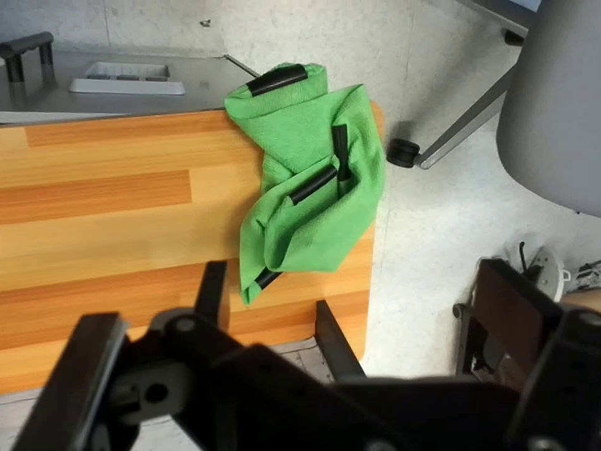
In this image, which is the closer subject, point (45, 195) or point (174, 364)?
point (174, 364)

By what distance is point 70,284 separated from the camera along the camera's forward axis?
0.41 metres

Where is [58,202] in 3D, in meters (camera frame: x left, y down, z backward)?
(0.201, -0.019, -0.373)

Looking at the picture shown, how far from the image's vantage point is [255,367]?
0.09 m

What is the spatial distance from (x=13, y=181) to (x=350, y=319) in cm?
35.4

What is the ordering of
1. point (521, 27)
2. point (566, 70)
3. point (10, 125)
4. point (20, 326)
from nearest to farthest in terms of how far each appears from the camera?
point (10, 125) < point (20, 326) < point (566, 70) < point (521, 27)

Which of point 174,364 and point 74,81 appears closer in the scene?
point 174,364

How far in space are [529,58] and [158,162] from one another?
0.41 m

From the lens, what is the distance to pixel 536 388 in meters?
0.09

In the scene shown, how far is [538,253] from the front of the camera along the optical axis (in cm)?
124.6

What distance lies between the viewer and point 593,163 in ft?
1.81

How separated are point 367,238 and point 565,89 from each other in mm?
275

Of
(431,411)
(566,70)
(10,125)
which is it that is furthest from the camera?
(566,70)

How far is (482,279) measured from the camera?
6.35 inches

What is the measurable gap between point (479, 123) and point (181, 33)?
0.61 meters

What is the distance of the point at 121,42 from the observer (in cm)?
85.1

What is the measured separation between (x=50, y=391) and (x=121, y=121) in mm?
309

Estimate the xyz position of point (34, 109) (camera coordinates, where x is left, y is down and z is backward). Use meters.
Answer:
(0.216, -0.094, -0.363)

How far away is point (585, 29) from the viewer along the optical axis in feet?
1.59

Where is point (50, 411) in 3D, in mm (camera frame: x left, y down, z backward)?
(46, 34, -82)

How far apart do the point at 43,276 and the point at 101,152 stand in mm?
127

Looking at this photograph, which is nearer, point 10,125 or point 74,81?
point 10,125

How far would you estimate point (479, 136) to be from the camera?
44.15 inches
